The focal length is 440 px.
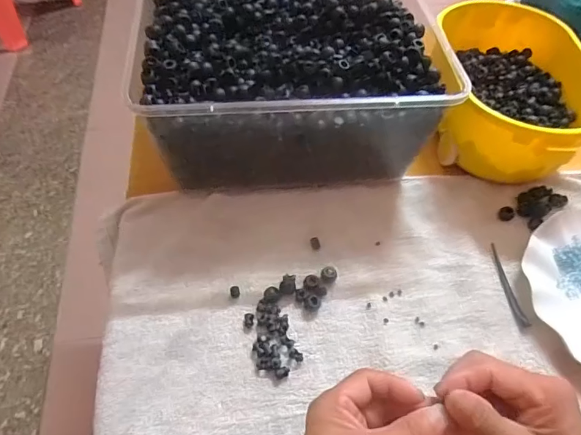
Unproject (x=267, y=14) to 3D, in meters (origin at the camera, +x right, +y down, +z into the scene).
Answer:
(-0.026, -0.227, 0.494)

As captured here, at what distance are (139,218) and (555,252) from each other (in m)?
0.430

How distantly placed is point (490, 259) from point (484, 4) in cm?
32.8

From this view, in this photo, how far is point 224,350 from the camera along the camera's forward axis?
386 mm

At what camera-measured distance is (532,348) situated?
400mm

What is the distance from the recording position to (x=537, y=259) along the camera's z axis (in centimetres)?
44.2

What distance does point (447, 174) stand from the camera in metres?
0.529

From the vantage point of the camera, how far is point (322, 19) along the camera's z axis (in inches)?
19.51

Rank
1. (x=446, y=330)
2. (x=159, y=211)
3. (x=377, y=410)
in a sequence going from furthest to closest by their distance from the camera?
(x=159, y=211)
(x=446, y=330)
(x=377, y=410)

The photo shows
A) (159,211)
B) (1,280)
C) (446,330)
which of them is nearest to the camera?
(446,330)

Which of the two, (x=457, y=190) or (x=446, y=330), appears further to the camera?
(x=457, y=190)

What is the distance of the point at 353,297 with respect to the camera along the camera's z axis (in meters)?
0.421

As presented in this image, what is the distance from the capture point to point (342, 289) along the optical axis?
42.5 centimetres

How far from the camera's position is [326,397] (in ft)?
1.028

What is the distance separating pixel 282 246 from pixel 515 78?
0.361m

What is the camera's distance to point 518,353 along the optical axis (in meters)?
0.400

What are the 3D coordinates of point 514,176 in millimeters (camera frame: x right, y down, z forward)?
(244, -45, 481)

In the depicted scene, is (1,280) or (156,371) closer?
(156,371)

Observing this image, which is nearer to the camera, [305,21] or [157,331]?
[157,331]

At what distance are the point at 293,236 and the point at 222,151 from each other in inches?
4.42

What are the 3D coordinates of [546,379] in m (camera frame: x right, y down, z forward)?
(0.171, 0.108, 0.295)

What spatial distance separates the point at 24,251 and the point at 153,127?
803 millimetres

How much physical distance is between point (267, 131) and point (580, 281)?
1.124 feet
